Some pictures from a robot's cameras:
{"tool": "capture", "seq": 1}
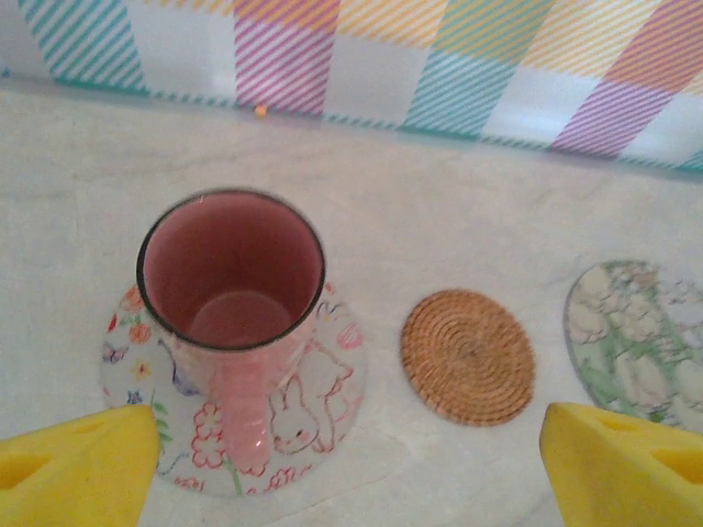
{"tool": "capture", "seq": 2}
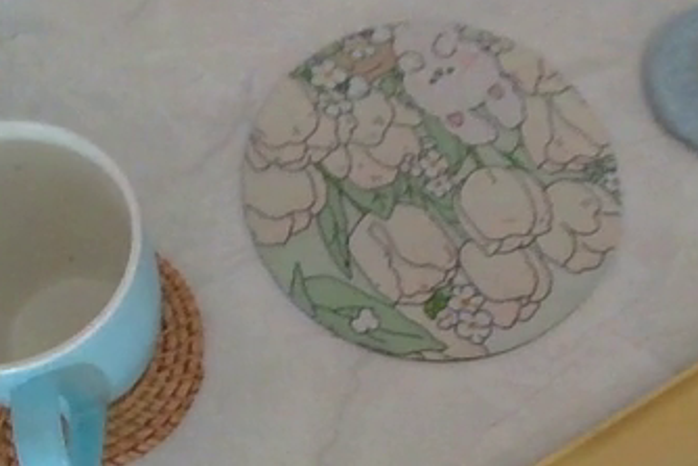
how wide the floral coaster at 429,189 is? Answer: 7.1 inches.
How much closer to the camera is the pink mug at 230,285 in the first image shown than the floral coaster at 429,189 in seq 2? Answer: 3.6 inches.
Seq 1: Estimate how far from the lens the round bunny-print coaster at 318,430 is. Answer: 11.2 inches.
